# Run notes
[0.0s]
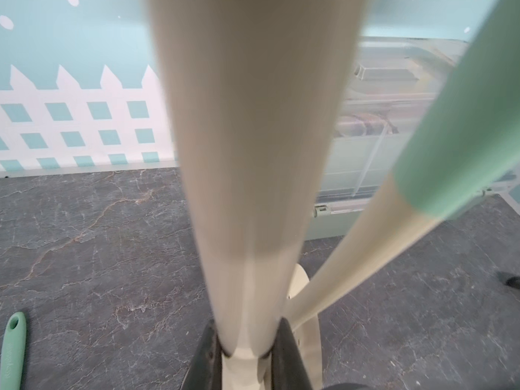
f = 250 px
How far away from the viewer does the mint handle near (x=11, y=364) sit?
24.8 centimeters
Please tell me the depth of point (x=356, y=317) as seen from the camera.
34.1 centimeters
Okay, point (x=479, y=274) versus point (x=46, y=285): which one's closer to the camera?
point (x=46, y=285)
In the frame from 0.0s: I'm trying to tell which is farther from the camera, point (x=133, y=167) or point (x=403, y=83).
point (x=133, y=167)
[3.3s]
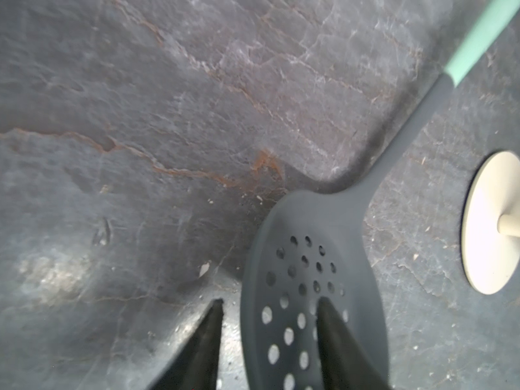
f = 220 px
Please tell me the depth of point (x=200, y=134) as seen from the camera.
10.3 centimeters
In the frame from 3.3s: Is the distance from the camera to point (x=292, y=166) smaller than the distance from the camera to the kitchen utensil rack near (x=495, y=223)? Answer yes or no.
yes
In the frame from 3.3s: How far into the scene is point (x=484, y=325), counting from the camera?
23.2 centimeters
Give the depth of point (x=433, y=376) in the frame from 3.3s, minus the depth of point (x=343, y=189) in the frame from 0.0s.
-9.9 centimeters
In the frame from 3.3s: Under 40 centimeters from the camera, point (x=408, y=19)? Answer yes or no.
yes
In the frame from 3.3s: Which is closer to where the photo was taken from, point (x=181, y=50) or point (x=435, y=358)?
point (x=181, y=50)
